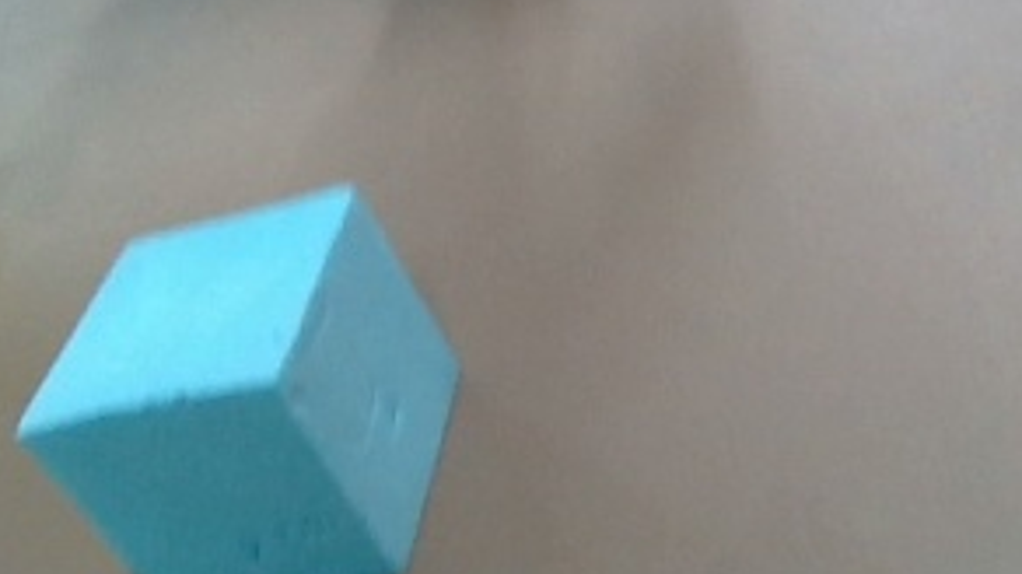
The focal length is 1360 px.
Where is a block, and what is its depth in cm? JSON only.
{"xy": [243, 400], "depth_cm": 25.2}
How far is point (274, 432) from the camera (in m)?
0.255
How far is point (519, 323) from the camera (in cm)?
33.4
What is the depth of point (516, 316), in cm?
33.7
